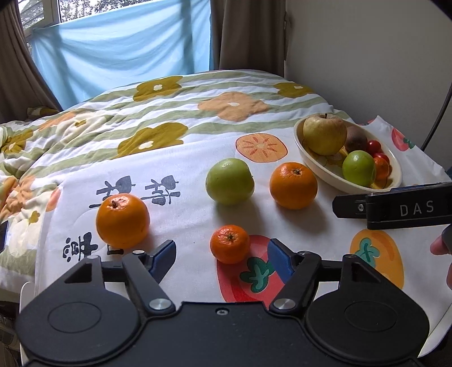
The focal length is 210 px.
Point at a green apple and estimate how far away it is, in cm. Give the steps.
Pixel: (229, 182)
Endpoints: (206, 191), (250, 173)
Size in pixels = sqrt((250 - 206)**2 + (191 - 173)**2) = 48 px
True size ~ 5.1 cm
Depth = focal length * true size / size in pixels = 210 * 5.1 / 48 = 22.3 cm
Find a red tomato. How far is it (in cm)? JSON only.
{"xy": [248, 281], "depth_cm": 18.8}
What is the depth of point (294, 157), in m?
0.309
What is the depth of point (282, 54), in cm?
119.5
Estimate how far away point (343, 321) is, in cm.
4.7
